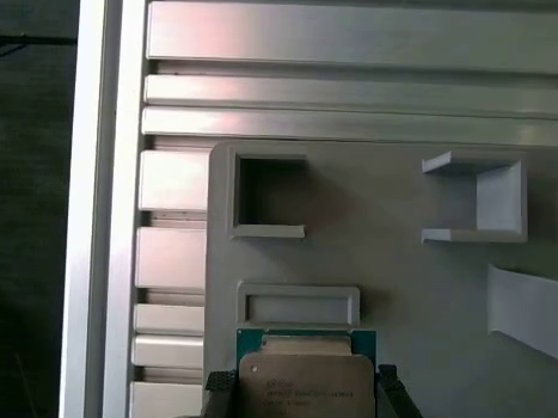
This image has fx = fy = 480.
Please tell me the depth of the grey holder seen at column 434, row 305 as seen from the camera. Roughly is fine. That's 24cm.
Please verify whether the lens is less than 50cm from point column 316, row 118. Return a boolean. true
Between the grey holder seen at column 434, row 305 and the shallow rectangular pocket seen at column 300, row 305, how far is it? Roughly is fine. Roughly 7cm.
